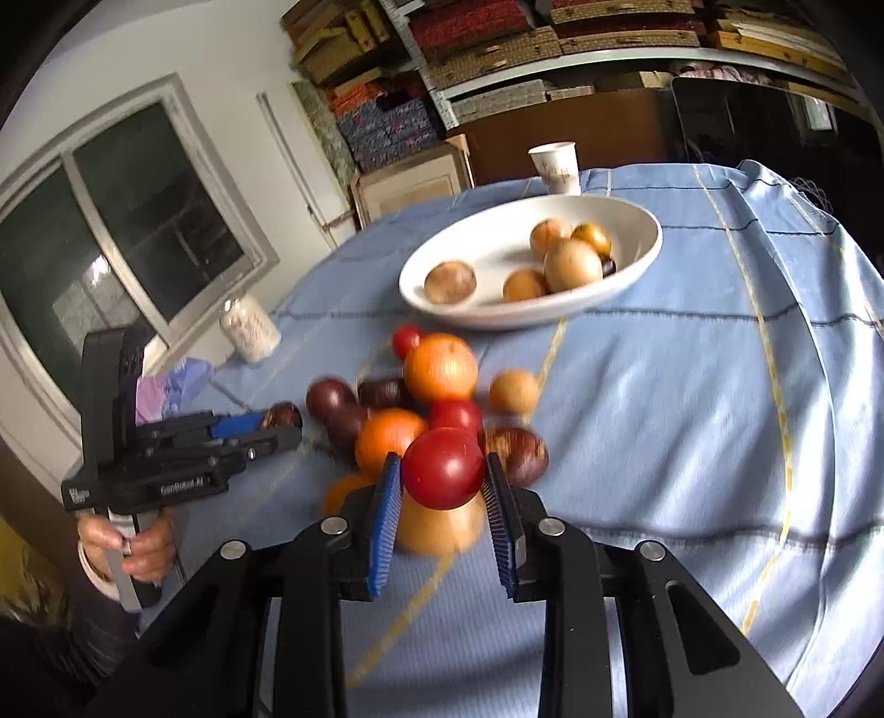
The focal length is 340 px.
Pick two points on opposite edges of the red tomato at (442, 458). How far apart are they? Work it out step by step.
Actual span ≈ 3.0 cm
Endpoints: (442, 427), (442, 509)
Span in pixels = 509 - 427 = 82 px
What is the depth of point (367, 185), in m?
1.460
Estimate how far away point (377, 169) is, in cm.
147.0
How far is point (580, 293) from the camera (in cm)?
20.3
